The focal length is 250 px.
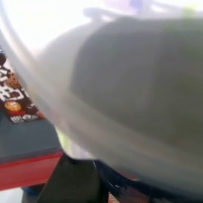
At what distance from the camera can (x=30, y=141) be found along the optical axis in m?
0.36

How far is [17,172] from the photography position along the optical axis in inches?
14.10

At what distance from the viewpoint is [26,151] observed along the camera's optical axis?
356 millimetres

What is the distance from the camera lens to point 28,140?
0.37 m

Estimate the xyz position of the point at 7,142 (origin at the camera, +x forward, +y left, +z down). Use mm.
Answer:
(374, 131, 59)

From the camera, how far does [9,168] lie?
0.35m

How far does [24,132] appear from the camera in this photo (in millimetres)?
378

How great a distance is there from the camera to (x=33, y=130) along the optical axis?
37.8 cm

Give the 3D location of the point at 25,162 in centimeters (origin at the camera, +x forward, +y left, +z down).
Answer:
(35.2, 9.9, 8.3)

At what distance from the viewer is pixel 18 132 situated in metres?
0.38

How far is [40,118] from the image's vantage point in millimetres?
387
